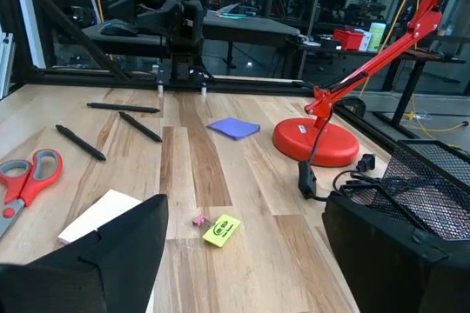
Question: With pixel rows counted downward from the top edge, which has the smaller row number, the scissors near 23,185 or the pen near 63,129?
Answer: The pen.

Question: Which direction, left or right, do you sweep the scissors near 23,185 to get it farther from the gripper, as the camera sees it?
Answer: Left.

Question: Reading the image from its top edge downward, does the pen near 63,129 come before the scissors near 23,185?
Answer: Yes.

